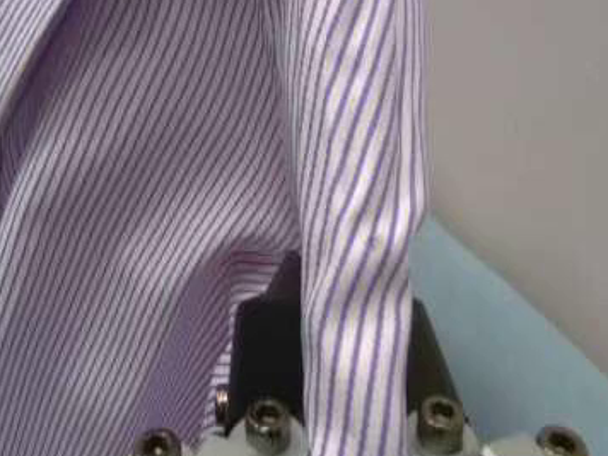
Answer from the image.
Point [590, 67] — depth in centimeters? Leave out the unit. 47.7
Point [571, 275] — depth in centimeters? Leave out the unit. 51.1
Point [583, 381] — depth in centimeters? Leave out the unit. 50.0
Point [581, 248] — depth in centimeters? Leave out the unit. 50.1
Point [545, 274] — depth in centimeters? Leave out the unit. 52.5
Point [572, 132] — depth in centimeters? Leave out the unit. 49.2
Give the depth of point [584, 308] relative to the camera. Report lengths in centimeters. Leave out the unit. 50.7
